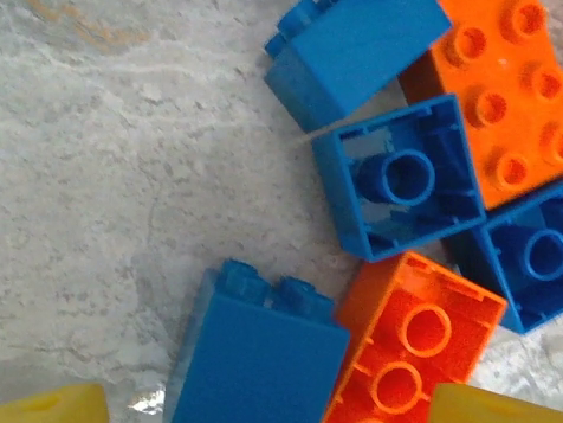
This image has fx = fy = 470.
Operator: When the blue brick at (x=341, y=45) and the blue lego at (x=251, y=382) are slid together sideways, which edge of the blue brick at (x=341, y=45) makes contact, right or left?
Robot: left
Operator: If the robot grabbed the blue brick at (x=341, y=45) when it meant to grab the blue lego at (x=251, y=382), did it err to the right or left?
Robot: right
Operator: Where should a highlight box go to cover the orange-red lego at (x=496, y=59), left or right?
Robot: right
Operator: If every pixel's x were replaced by width minus x, which side would the orange-red lego at (x=496, y=59) land on, left or right?
Robot: left
Operator: If this photo were flipped upside down, would the blue brick at (x=341, y=45) appear below the blue lego at (x=251, y=382)?
Robot: yes
Operator: If y coordinates were measured upward from the bottom edge of the photo, which of the blue brick at (x=341, y=45) or the blue lego at (x=251, y=382) would have the smaller y?
Robot: the blue lego
